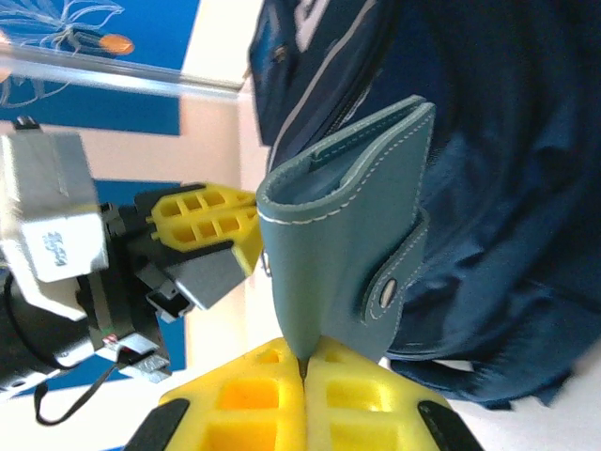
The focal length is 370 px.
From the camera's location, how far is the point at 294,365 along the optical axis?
76mm

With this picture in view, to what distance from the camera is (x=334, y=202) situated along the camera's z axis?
0.07m

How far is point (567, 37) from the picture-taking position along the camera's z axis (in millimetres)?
160

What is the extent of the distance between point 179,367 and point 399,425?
2.683 ft

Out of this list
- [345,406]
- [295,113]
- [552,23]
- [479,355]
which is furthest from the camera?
[295,113]

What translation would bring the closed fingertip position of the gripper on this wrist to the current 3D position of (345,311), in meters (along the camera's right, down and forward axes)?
(0.011, -0.011, 0.004)

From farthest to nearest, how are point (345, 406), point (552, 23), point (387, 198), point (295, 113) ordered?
point (295, 113) → point (552, 23) → point (387, 198) → point (345, 406)

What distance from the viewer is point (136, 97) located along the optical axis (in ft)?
2.70

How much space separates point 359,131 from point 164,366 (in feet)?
0.52

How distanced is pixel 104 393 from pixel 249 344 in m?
0.29

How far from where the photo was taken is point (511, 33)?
167 mm

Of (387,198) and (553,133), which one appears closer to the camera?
(387,198)

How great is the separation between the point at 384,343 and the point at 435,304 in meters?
0.11

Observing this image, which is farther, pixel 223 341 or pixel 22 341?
pixel 223 341

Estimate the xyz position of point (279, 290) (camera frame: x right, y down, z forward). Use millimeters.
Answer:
(-4, 14, 77)

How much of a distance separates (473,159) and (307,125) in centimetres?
15.3

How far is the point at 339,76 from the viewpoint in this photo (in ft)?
0.82

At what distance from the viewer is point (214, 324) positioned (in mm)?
820

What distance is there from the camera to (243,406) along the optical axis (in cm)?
7.3

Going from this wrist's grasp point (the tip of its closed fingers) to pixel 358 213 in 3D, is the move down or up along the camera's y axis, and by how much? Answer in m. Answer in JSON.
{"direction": "up", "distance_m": 0.036}

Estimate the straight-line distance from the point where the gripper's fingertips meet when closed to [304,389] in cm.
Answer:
2.7

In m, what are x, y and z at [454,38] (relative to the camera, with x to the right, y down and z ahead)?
(0.078, -0.092, 0.181)

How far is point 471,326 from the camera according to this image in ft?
0.69

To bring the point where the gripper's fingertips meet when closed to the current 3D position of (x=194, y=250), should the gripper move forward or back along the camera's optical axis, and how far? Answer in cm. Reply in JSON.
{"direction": "forward", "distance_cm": 8.4}

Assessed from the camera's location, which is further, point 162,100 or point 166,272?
point 162,100

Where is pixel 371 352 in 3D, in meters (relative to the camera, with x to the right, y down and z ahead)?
(0.025, 0.043, 0.124)

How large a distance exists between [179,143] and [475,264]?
0.78 m
